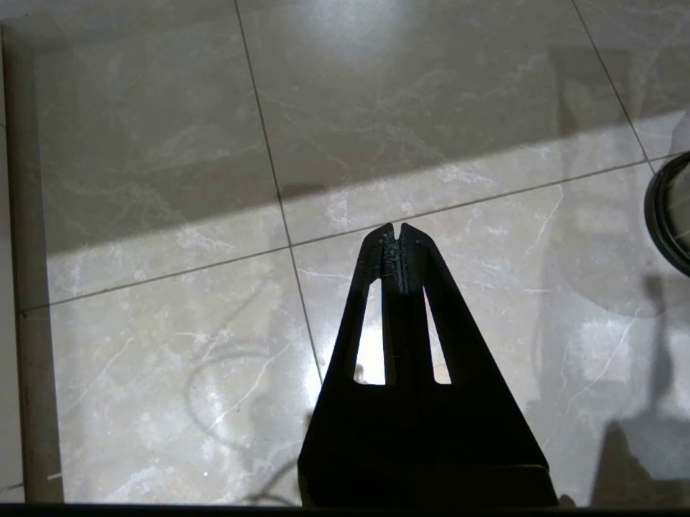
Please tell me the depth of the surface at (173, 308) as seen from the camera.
70.5 cm.
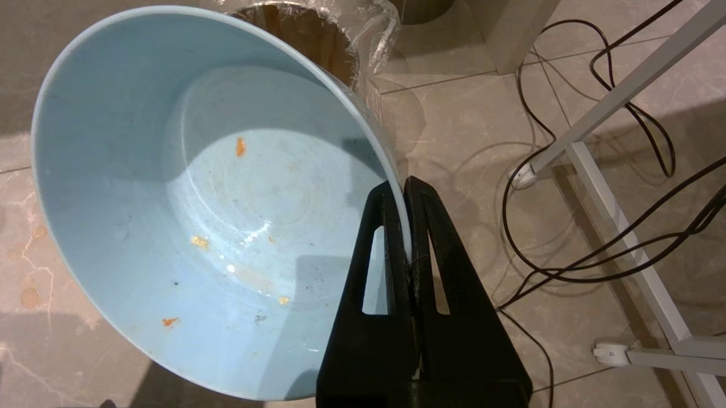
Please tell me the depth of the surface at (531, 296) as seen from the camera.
68.4 cm.
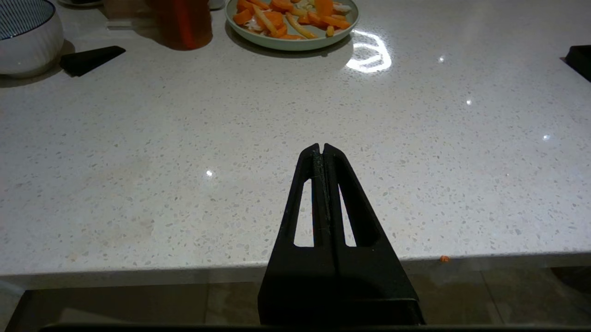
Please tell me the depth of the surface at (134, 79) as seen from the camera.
36.0 cm.
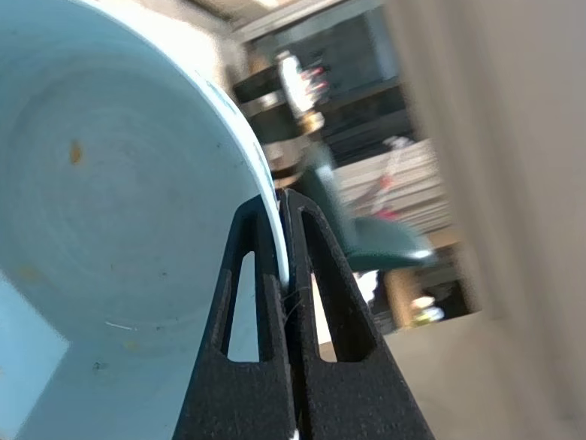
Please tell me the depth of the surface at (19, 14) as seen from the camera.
9.8 cm.
